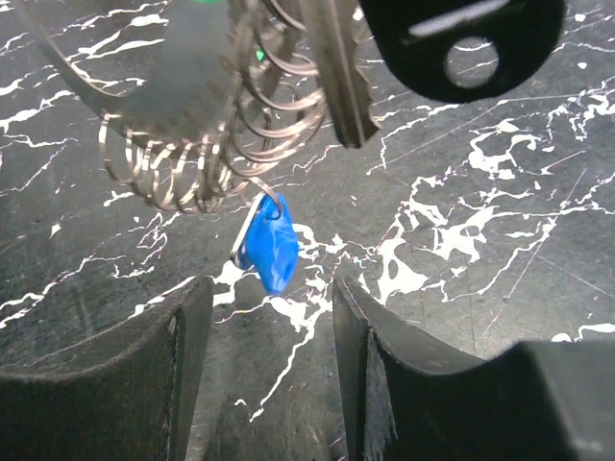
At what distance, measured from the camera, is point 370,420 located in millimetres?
82

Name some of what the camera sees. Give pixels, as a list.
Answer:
- blue key (271,245)

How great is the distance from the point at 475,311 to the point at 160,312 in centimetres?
13.3

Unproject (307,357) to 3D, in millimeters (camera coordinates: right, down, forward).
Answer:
(0, 53, 172)

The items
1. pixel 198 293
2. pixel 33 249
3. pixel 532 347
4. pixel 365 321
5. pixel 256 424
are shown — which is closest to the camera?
pixel 532 347

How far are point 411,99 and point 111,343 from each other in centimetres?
21.6

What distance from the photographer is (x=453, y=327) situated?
0.176 m

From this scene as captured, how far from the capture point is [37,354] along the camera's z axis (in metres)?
0.175

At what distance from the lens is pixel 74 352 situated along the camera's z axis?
0.078 meters

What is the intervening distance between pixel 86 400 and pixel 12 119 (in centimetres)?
26.7

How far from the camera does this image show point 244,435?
15.7 centimetres

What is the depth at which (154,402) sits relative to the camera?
3.20 inches

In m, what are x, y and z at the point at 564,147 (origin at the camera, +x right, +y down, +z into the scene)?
(0.135, -0.044, 0.223)

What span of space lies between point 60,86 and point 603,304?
1.070 feet

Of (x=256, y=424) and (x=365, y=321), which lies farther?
(x=256, y=424)

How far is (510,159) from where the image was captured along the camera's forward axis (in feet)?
0.724

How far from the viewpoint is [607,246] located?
0.193m

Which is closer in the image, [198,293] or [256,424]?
[198,293]
